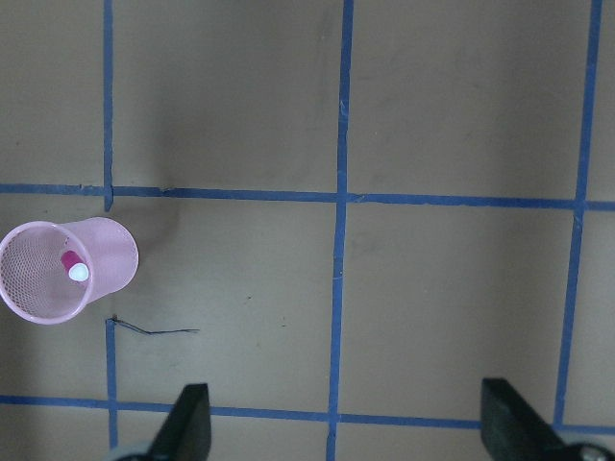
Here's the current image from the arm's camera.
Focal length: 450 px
Range to the spot at [237, 84]?
[a] 38 in
[b] 8 in
[c] 18 in
c
Between the spot at [21, 420] and the spot at [593, 256], how far is it?
[a] 9 in
[b] 15 in
[c] 6 in
[d] 25 in
d
What's the depth to the spot at [568, 352]?
[a] 7 in
[b] 11 in
[c] 18 in
c
How far back from the lens is the spot at [539, 321]?
[a] 10 in
[b] 18 in
b
The spot at [274, 158] — depth?
[a] 18 in
[b] 8 in
a
How far into the scene is the spot at [468, 195], counting from the camera?
[a] 8 in
[b] 18 in
[c] 5 in
[d] 12 in
b
